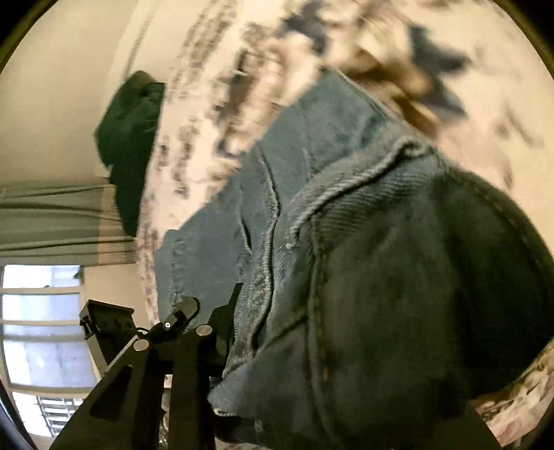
### Which of the point at x=147, y=111 and the point at x=124, y=261 is at the greater distance from the camera? Tell me briefly.
Looks like the point at x=124, y=261.

### Next: the point at x=122, y=178 or the point at x=142, y=300, which is closer to the camera? Tell me briefly.
the point at x=122, y=178

### Depth reading at the point at x=110, y=161? Tell me briefly.
Close to 91.2 cm.

